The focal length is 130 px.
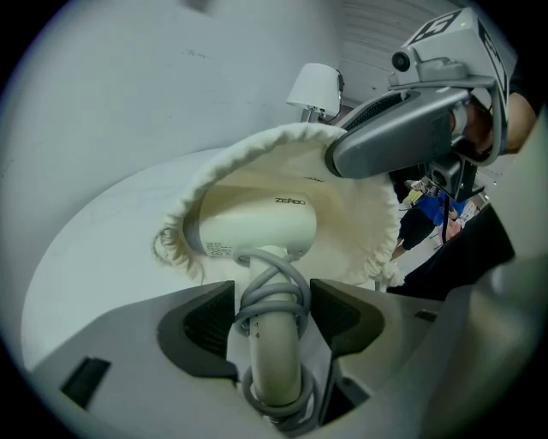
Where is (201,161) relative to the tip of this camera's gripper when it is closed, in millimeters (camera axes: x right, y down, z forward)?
(-211, -213, 205)

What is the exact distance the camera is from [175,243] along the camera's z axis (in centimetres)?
9.1

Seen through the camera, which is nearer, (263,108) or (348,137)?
(348,137)

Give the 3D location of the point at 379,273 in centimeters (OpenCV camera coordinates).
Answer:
(9.2, 4.8, 9.0)

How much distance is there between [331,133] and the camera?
66 millimetres

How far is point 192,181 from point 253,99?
617 mm

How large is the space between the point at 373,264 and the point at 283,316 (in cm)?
9.0

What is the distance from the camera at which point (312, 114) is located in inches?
16.65

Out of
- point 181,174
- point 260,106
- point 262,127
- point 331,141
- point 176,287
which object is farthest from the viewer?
point 262,127

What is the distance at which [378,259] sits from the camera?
0.301 feet

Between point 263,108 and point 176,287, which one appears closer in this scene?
point 176,287

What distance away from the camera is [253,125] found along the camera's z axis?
1.722 feet

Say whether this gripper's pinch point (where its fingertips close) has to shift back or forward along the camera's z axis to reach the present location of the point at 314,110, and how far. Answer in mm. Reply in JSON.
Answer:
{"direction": "forward", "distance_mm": 258}

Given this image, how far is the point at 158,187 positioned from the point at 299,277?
29.8 centimetres

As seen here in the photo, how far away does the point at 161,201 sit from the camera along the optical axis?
0.183 meters

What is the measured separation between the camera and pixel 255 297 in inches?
2.95

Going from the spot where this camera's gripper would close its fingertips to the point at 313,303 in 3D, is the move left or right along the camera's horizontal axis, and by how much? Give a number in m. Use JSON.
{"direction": "right", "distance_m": 0.021}

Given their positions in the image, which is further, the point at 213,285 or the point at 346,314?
the point at 213,285

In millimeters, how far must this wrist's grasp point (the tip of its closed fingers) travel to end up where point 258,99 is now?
689

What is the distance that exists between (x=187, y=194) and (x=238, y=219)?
4.1 cm

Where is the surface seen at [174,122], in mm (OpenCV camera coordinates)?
(-277, -267, 252)

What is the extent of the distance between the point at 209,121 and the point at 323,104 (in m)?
0.383

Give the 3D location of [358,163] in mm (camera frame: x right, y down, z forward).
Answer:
(51, -34, 68)

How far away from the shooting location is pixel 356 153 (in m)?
0.063

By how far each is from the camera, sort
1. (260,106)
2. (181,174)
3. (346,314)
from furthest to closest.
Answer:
(260,106) > (181,174) > (346,314)

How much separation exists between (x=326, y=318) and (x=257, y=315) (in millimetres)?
43

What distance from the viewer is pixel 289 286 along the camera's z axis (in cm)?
7.8
